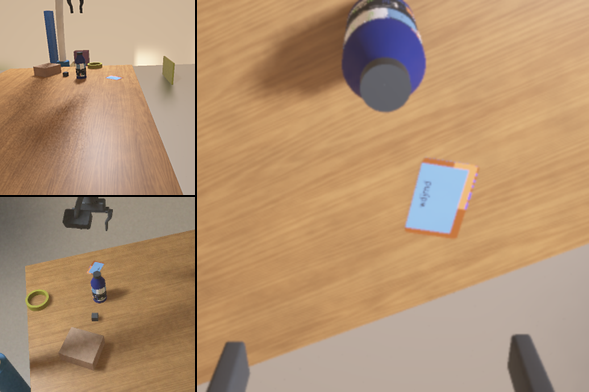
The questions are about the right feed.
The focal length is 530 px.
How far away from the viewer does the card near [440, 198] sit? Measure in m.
It's 0.515 m away.
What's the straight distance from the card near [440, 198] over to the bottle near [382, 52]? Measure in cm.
They're about 22.3 cm apart.
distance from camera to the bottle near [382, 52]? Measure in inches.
12.5 in from the camera.
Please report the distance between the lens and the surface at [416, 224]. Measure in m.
0.531 m or so.
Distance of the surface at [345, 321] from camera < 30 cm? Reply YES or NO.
NO
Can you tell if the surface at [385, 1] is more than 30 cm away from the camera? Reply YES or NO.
YES
